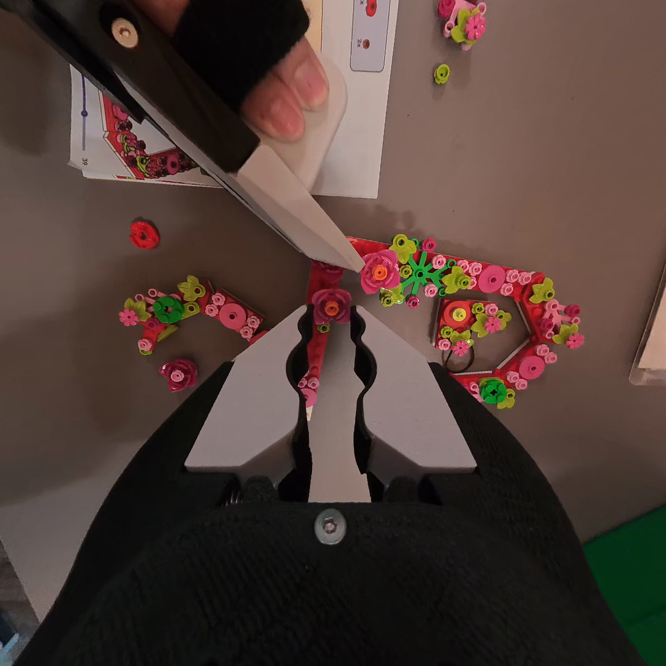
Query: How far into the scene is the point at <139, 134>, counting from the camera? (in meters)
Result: Looking through the camera, the point at <139, 134> is about 0.157 meters away.
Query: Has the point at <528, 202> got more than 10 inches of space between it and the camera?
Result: No
